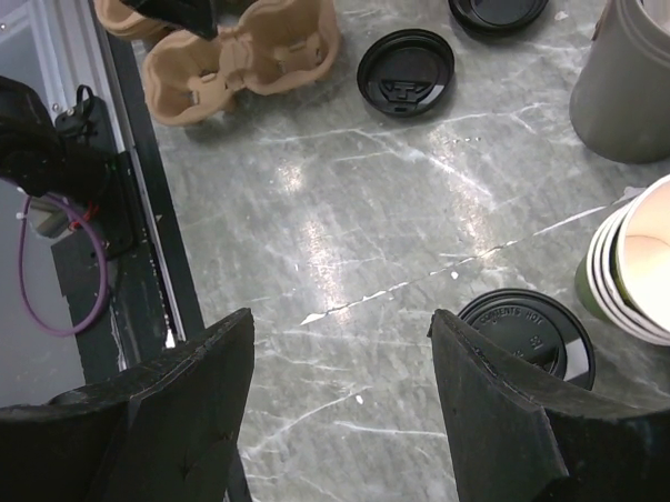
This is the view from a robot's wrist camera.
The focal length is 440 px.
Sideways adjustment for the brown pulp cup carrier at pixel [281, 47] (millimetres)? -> 80 mm to the left
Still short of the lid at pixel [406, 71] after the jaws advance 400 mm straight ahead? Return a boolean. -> False
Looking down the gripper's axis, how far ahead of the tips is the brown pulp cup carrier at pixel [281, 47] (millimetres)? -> 395 mm
